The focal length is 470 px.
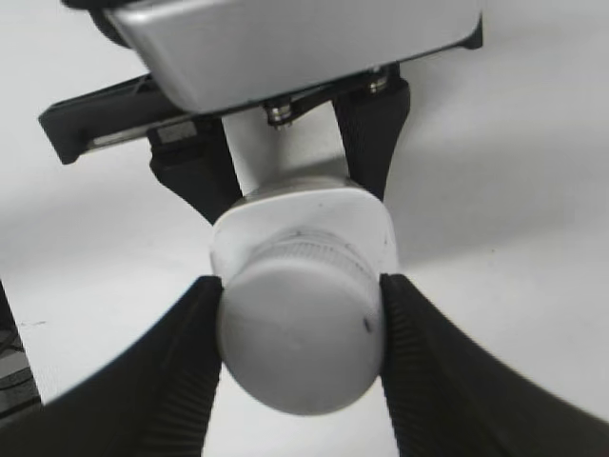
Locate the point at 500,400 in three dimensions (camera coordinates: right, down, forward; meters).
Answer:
(0.028, 0.027, 0.068)

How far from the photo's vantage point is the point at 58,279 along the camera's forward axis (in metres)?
0.262

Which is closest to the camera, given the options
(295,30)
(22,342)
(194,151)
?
(295,30)

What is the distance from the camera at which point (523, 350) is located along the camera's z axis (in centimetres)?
23.1

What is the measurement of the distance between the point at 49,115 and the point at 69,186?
10.4 cm

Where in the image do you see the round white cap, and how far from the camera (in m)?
(299, 347), 0.096 m

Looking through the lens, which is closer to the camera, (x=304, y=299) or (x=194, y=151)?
(x=304, y=299)

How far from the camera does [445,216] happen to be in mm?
224

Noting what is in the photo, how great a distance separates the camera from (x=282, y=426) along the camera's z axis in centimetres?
25.8

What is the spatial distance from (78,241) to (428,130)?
19.3 cm

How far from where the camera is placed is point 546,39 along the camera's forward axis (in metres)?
0.204

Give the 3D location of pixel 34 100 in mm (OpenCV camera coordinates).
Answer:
(-140, -57, 243)

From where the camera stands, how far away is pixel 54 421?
0.063 metres

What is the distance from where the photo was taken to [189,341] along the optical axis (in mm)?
88

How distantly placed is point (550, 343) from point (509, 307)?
0.026m

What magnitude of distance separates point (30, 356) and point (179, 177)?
19.1cm

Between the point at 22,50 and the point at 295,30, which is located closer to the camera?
the point at 295,30

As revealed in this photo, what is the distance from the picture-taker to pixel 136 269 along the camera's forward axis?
255mm
